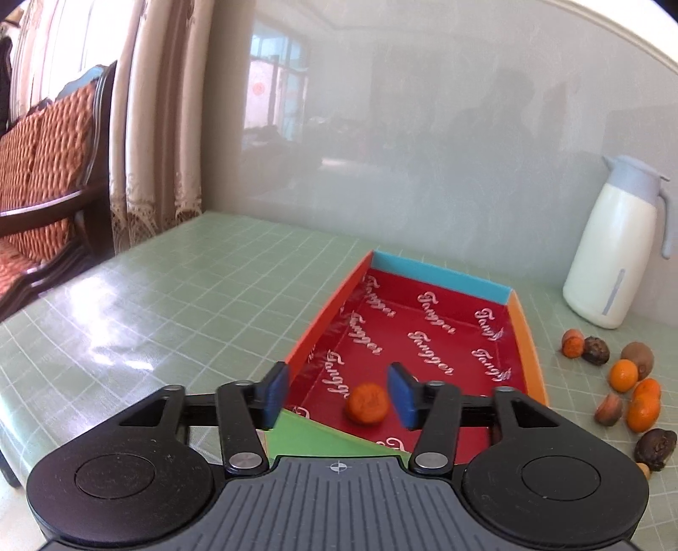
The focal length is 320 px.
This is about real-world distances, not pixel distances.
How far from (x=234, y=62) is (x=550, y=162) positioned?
0.63 meters

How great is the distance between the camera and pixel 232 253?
1.439 ft

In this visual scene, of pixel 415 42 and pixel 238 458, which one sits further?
pixel 415 42

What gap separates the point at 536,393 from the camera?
0.18m

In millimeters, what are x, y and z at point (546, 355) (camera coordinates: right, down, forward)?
(246, 73, 309)

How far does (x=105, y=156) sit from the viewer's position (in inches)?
21.56

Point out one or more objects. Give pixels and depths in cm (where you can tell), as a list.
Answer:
- wooden chair (46, 169)
- small orange fruit (367, 403): 20.5 cm
- open box (428, 334): 32.0 cm

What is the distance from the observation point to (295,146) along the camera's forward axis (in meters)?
0.55

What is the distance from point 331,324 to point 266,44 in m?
0.57

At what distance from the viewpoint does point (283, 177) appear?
58.2 centimetres

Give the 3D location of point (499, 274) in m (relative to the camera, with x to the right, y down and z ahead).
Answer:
(0.287, -0.034, 0.509)

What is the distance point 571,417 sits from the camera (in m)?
0.22

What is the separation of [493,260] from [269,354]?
43.1cm

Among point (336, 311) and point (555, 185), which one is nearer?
point (336, 311)

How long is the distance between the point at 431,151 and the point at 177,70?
1.757 feet

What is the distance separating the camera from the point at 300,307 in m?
0.34

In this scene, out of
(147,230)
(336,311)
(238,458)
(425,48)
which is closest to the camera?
(238,458)

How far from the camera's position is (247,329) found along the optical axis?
0.967 ft
